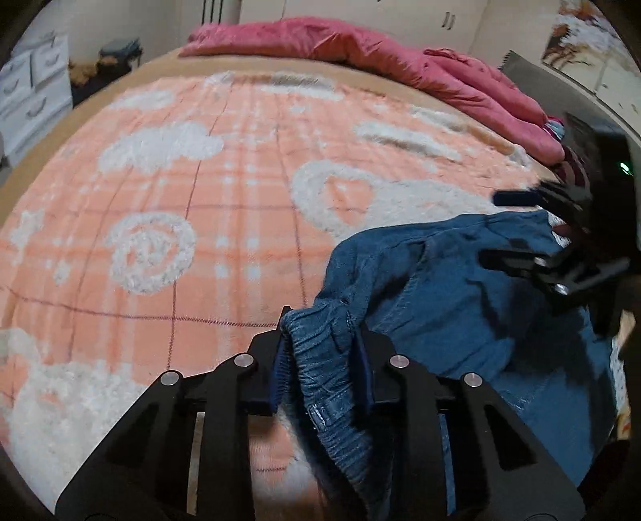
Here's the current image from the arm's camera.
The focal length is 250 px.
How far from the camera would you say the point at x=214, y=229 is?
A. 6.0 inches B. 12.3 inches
A. 6.0 inches
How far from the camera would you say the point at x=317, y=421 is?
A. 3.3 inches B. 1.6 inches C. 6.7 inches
A. 3.3 inches
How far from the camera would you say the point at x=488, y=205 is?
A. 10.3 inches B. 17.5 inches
A. 10.3 inches
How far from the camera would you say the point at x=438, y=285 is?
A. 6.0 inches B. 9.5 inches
A. 6.0 inches
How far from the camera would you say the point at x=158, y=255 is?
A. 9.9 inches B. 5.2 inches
B. 5.2 inches
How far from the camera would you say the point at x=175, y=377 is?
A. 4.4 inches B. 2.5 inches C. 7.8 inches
B. 2.5 inches
